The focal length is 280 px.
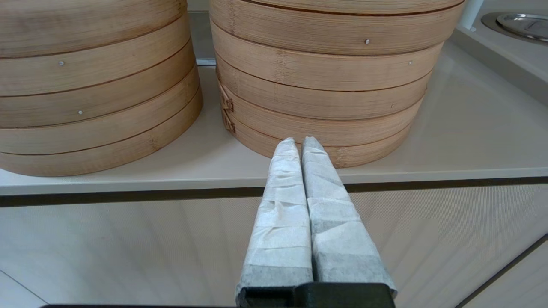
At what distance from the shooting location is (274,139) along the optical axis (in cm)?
31.9

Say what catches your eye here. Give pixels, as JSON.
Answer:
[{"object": "bench", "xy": [470, 140]}, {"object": "tall steamer", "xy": [326, 77]}]
